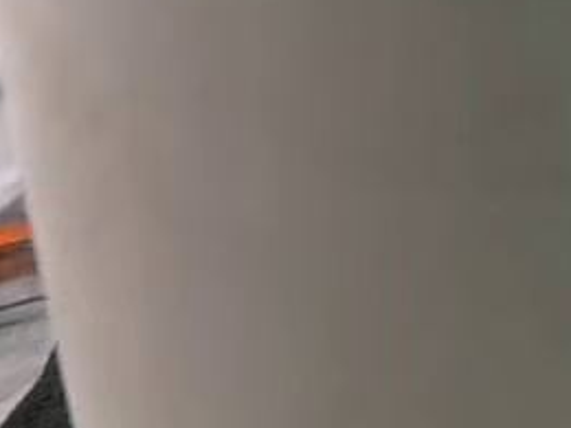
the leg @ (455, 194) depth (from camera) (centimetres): 4.2
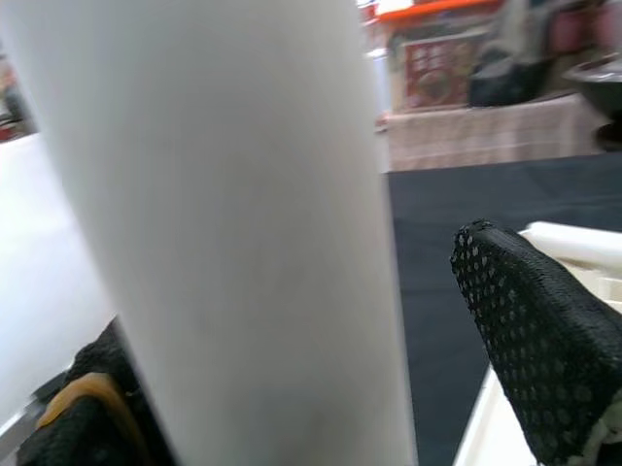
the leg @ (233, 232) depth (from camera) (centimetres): 5.9
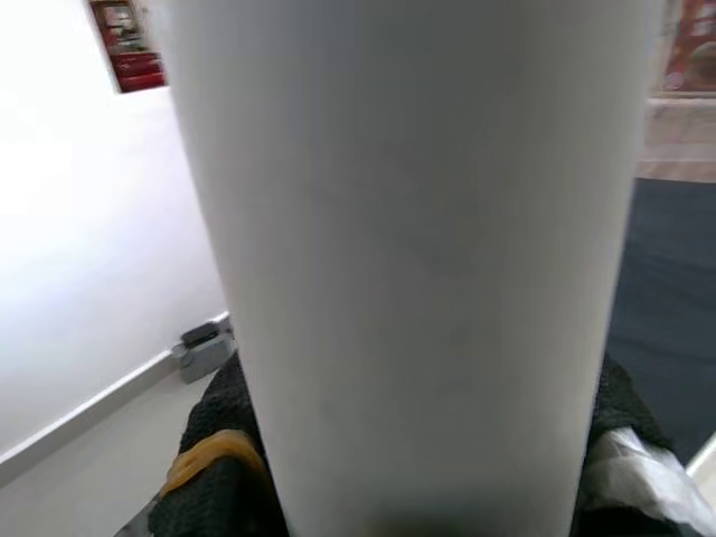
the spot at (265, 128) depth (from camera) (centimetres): 4.7
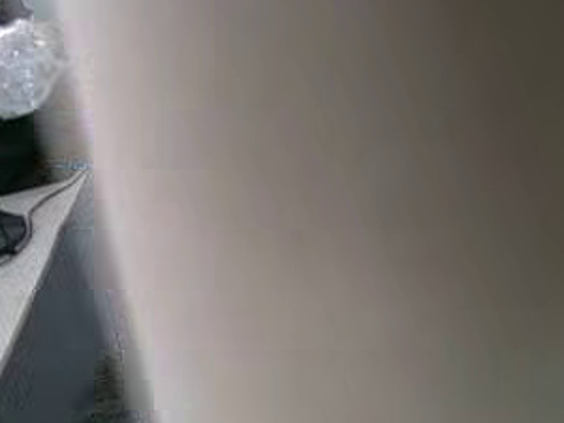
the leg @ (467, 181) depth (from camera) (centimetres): 5.0
